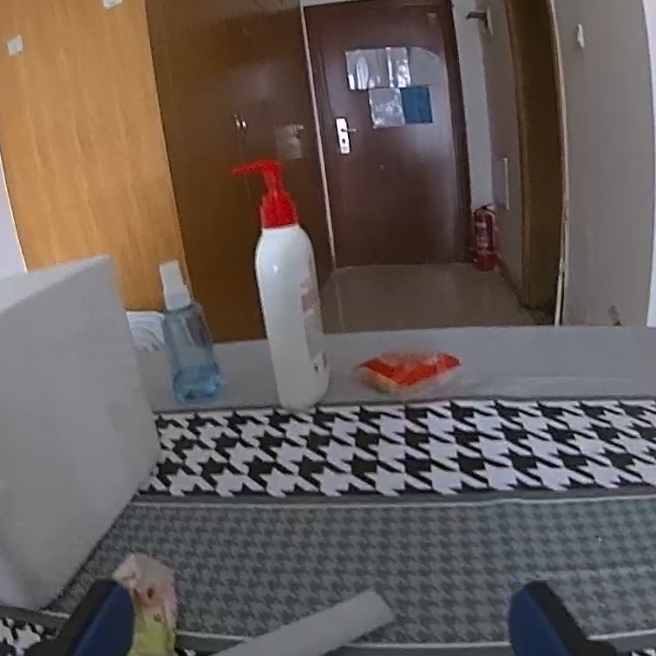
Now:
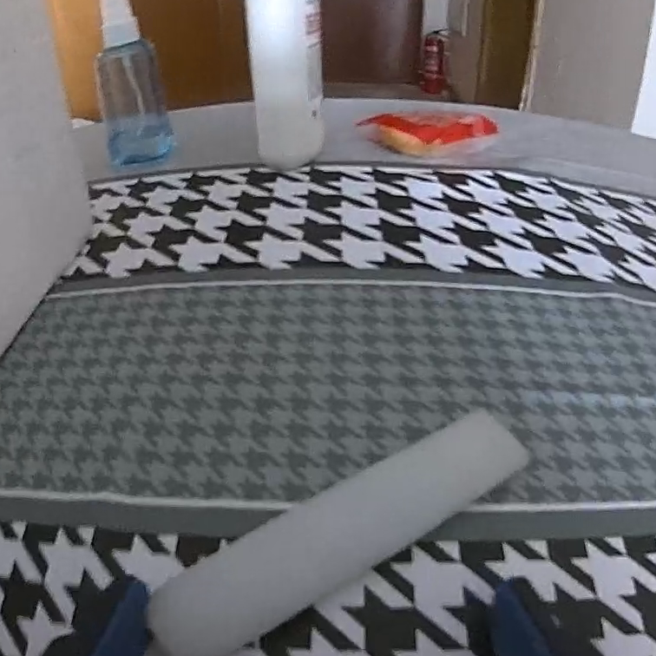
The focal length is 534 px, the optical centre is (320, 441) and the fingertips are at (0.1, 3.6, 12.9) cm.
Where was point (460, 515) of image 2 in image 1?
[350, 648]
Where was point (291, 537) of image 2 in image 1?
[248, 652]
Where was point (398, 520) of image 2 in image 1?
[307, 647]
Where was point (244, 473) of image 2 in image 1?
[236, 621]
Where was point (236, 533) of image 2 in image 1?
[219, 650]
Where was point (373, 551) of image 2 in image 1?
out of view
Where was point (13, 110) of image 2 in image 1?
[107, 381]
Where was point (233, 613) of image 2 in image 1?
out of view
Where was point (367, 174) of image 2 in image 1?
[354, 414]
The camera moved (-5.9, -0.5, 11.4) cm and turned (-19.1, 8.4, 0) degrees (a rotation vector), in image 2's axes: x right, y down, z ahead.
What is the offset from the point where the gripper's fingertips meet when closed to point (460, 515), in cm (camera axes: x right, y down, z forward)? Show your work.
In image 1: (350, 648)
Lens distortion: small
Corrected for the turn = (350, 648) rotated by (19.1, -8.4, 0) degrees = (271, 460)
Disparity in x = 271 − 460 = -189 px
Pixels from centre = 271 − 320 = -49 px
Depth = (focal length × move right − pixels from centre × move ahead) / disparity = (534 × (-5.9) − (-49) × 11.4) / (-189) = (-3150.6 − (-558.6)) / (-189) = -2592 / (-189) = 13.7 cm
Right of the camera = (x − centre x) × depth / focal length = (460 − 320) × 13.7 / 534 = 3.6 cm
Down from the camera = (y − centre y) × depth / focal length = (515 − 441) × 13.7 / 534 = 1.9 cm
Offset = (right, down, depth) − fingertips = (3.6, 1.9, 13.7) − (0.1, 3.6, 12.9) = (3.5, -1.7, 0.8) cm
Between the fingers? maybe
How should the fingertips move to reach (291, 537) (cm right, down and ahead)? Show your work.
In image 1: (248, 652)
Lens distortion: large, but it has little effect on this depth
Corrected for the turn = (248, 652) rotated by (19.1, -8.4, 0) degrees = (174, 467)
Disparity in x = 174 − 291 = -117 px
Pixels from centre = 174 − 320 = -146 px
Depth = (focal length × move right − pixels from centre × move ahead) / disparity = (534 × (-5.9) − (-146) × 11.4) / (-117) = (-3150.6 − (-1664.4)) / (-117) = -1486.2 / (-117) = 12.7 cm
Right of the camera = (x − centre x) × depth / focal length = (291 − 320) × 12.7 / 534 = -0.7 cm
Down from the camera = (y − centre y) × depth / focal length = (537 − 441) × 12.7 / 534 = 2.3 cm
Offset = (right, down, depth) − fingertips = (-0.7, 2.3, 12.7) − (0.1, 3.6, 12.9) = (-0.8, -1.3, -0.2) cm
Between the fingers? maybe
